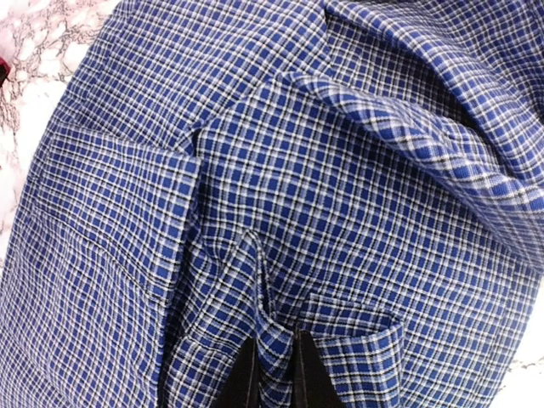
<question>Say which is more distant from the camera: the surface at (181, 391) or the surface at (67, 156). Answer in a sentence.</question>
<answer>The more distant is the surface at (67, 156).</answer>
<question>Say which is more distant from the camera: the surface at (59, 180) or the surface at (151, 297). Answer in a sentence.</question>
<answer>The more distant is the surface at (59, 180).</answer>
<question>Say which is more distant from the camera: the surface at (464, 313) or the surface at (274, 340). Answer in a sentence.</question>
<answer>The more distant is the surface at (464, 313).</answer>
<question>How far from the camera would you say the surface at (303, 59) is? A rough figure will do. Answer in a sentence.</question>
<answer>The camera is 120mm from the surface at (303, 59).</answer>
